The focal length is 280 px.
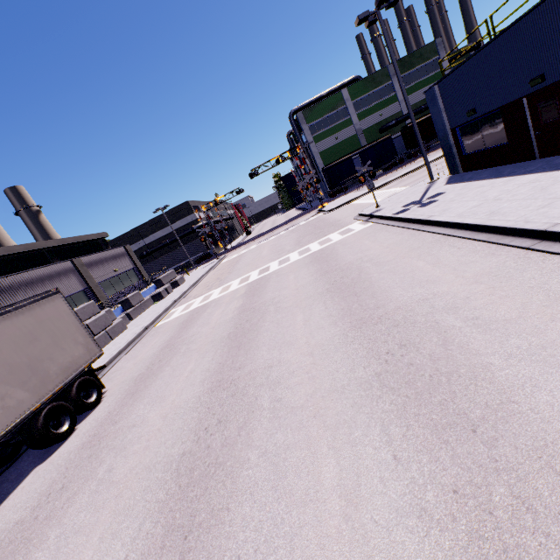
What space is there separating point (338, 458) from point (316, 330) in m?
3.67

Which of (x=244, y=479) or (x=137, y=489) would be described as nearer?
(x=244, y=479)

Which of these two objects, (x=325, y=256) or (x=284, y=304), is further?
(x=325, y=256)

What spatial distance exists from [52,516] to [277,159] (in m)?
39.2

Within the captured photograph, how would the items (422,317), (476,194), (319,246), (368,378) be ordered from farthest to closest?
(319,246)
(476,194)
(422,317)
(368,378)

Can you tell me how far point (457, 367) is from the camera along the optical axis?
13.3 ft

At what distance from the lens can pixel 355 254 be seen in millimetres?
11758

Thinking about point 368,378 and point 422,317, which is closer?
point 368,378

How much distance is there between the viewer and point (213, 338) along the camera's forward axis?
10.2 m

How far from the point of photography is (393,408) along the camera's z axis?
3920 mm

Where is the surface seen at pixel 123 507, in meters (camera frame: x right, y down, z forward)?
(-2.54, 3.69, 4.55)

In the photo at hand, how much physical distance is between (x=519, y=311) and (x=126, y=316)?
932 inches

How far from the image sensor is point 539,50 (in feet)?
31.6

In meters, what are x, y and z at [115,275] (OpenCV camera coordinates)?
(-15.93, -0.47, 27.19)

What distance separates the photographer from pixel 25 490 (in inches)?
254

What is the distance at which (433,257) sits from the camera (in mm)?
7887

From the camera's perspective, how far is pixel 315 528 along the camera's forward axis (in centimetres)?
299

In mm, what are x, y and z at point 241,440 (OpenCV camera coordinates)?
(-656, 2704, 4715)

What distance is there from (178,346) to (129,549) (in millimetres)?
7720

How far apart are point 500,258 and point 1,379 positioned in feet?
40.5

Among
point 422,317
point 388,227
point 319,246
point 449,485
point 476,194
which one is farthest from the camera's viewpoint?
point 319,246

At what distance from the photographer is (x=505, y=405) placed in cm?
325

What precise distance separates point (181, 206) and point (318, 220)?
30810 mm
